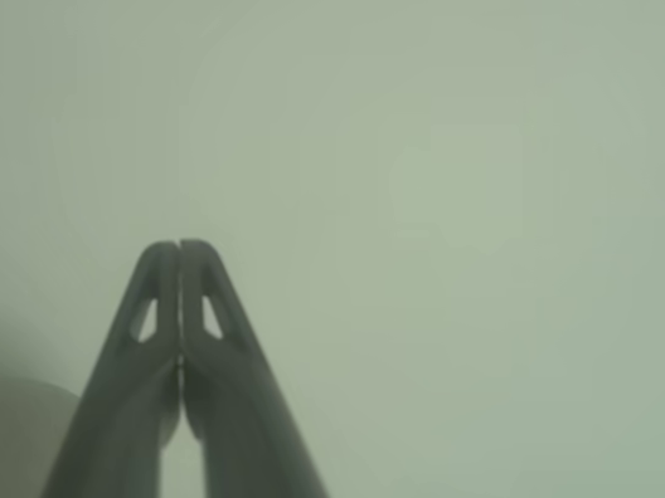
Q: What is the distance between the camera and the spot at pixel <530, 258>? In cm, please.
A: approximately 90.2 cm
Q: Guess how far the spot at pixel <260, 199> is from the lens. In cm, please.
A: approximately 80.7 cm
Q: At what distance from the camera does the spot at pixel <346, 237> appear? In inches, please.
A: approximately 33.7 in
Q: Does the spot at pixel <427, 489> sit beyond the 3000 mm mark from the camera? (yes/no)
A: no
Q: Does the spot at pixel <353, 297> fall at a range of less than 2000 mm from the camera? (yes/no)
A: yes
